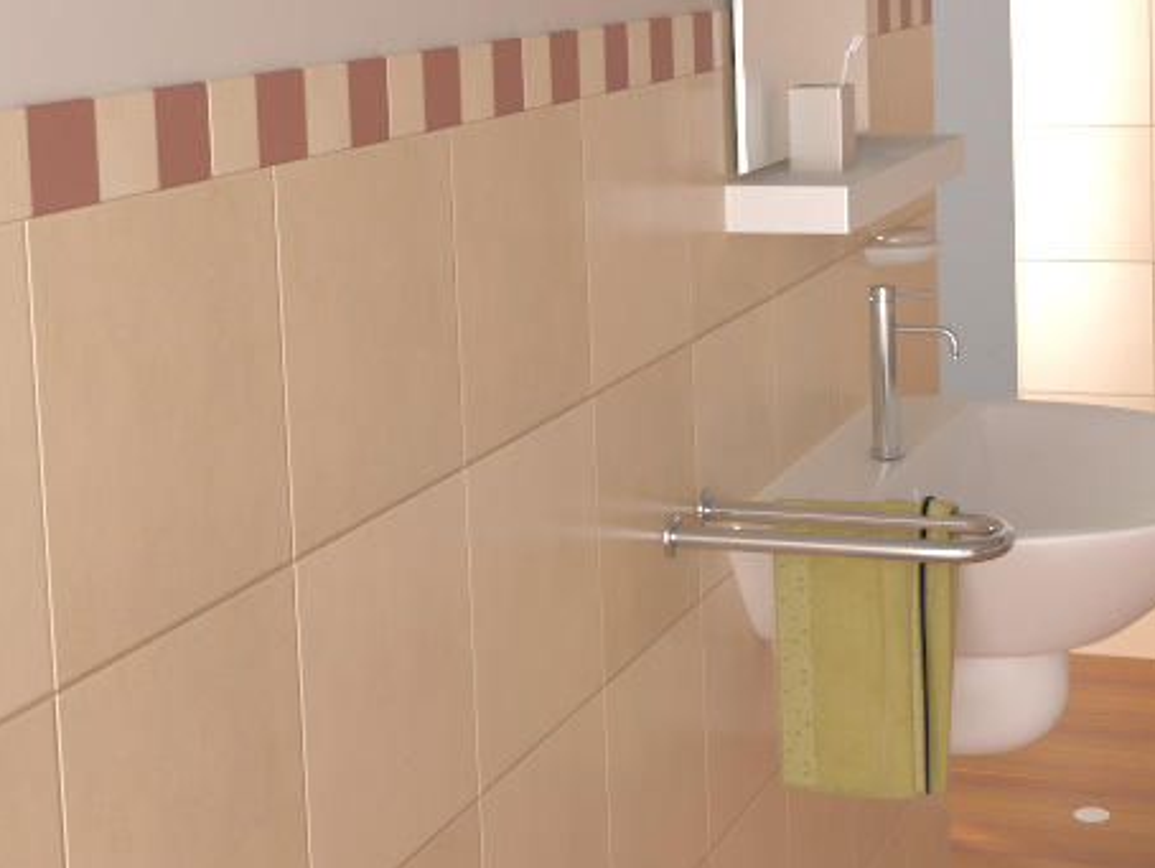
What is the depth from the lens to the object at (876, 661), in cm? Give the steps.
Edge pixels: (864, 558), (864, 796)
Real size across the line of sight ≈ 24.0 cm
Size in the image = 796 - 558 = 238 px
Focal length ≈ 2260 px
Depth = focal length · real size / size in the image = 2260 · 24.0 / 238 = 227.9 cm
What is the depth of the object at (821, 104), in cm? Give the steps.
Edge pixels: (853, 35), (842, 172)
Real size across the line of sight ≈ 15.0 cm
Size in the image = √((853 - 842)² + (172 - 35)²) = 137 px
Depth = focal length · real size / size in the image = 2260 · 15.0 / 137 = 247.4 cm
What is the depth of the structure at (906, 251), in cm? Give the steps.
Edge pixels: (864, 254), (939, 245)
Real size across the line of sight ≈ 9.8 cm
Size in the image = √((939 - 864)² + (254 - 245)²) = 76 px
Depth = focal length · real size / size in the image = 2260 · 9.8 / 76 = 291.4 cm
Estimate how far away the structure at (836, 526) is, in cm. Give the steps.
Edge pixels: (665, 522), (1015, 535)
Real size across the line of sight ≈ 34.1 cm
Size in the image = √((1015 - 665)² + (535 - 522)²) = 350 px
Depth = focal length · real size / size in the image = 2260 · 34.1 / 350 = 220.2 cm
